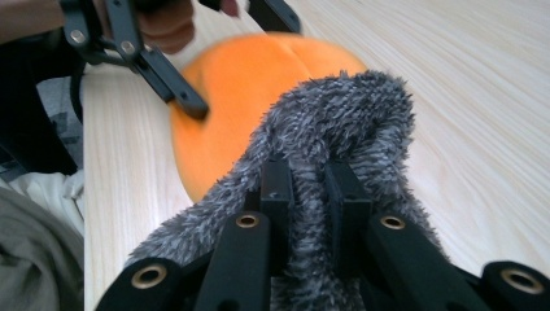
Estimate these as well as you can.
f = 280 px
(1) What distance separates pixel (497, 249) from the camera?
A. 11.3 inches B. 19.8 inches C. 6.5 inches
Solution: C. 6.5 inches
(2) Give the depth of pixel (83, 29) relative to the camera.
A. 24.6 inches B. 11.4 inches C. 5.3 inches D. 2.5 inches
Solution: C. 5.3 inches
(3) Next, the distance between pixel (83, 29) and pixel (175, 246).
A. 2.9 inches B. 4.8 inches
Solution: B. 4.8 inches
